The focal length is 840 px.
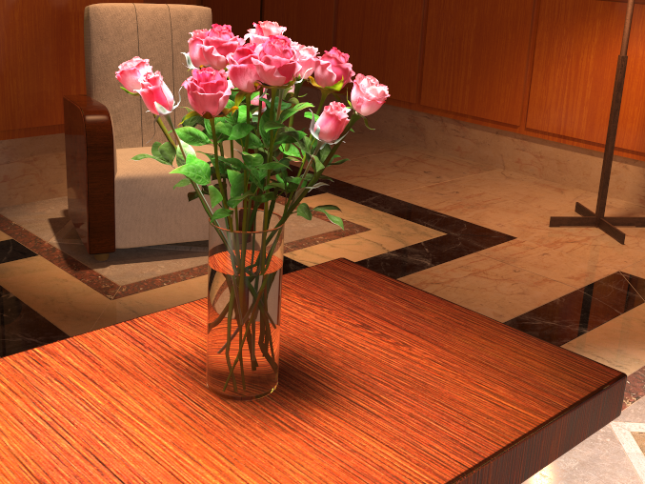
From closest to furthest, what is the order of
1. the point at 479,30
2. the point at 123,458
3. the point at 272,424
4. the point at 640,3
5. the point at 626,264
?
the point at 123,458 → the point at 272,424 → the point at 626,264 → the point at 640,3 → the point at 479,30

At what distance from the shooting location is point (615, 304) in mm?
3213

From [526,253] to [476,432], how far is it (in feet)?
8.11

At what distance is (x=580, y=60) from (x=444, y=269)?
5.85 ft

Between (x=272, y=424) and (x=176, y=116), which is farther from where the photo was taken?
(x=176, y=116)

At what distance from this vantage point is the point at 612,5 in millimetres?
4346

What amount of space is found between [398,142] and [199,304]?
410 cm

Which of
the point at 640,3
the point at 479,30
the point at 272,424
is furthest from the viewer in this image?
the point at 479,30

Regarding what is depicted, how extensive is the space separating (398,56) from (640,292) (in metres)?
2.65

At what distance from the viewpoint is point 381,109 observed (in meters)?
5.74

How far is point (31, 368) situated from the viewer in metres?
1.43

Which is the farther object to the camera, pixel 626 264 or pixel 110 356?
pixel 626 264

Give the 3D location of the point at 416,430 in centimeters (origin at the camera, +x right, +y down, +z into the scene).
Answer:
(14, 29, 132)

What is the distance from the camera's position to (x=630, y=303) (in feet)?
10.6

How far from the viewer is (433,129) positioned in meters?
5.45

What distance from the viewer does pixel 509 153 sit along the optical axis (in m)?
5.06

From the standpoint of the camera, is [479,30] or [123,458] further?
[479,30]

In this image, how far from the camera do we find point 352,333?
162cm

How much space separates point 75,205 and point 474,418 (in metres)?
2.51

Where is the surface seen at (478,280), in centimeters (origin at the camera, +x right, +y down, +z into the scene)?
(62, 15, 337)

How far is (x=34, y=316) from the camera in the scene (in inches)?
112

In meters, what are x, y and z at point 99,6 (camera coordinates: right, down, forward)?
(-0.93, -0.99, 3.47)

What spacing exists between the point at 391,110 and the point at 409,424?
178 inches
